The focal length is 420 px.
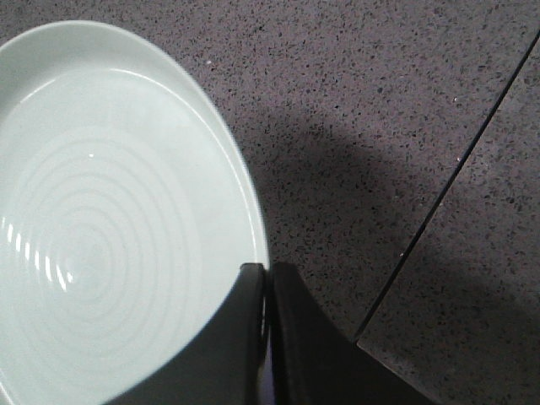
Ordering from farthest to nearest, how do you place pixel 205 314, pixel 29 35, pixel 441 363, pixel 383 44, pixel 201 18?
pixel 201 18, pixel 383 44, pixel 441 363, pixel 29 35, pixel 205 314

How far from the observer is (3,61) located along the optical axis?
174mm

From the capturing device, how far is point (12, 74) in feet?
0.586

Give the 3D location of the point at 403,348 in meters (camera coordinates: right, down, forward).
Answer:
(0.069, 0.083, 0.217)

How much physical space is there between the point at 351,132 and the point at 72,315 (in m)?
0.176

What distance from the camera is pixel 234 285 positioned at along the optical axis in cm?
9.4

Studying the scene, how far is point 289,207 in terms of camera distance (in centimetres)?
26.1

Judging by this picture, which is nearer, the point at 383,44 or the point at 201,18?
the point at 383,44

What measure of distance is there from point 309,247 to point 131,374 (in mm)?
127

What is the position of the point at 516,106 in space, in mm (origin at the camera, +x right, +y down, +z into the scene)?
(136, -45, 232)

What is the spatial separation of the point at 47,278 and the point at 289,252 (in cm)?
13.3

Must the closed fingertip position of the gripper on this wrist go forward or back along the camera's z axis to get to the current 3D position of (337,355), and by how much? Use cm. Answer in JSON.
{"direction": "back", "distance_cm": 4.8}

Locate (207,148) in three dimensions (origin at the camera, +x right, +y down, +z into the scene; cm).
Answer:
(-2.2, -1.4, 14.8)

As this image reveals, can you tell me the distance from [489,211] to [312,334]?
0.620 ft

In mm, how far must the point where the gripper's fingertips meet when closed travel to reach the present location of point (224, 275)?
28

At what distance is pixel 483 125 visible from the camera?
0.779 feet

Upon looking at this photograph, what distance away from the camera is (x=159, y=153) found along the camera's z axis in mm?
156

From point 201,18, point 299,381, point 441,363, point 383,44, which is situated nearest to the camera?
point 299,381

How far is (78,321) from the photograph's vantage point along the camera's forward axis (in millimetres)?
166

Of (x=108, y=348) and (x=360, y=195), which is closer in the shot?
(x=108, y=348)

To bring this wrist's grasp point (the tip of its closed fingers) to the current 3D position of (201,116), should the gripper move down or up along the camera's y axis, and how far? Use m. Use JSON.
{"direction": "up", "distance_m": 0.056}

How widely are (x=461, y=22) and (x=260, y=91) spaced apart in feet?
0.440

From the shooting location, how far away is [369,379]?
0.065 meters

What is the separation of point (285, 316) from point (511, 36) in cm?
23.8

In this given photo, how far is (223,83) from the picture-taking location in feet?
1.028

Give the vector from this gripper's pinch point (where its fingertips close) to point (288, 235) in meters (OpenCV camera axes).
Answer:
(0.012, -0.001, 0.138)

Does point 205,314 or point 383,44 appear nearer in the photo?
point 205,314
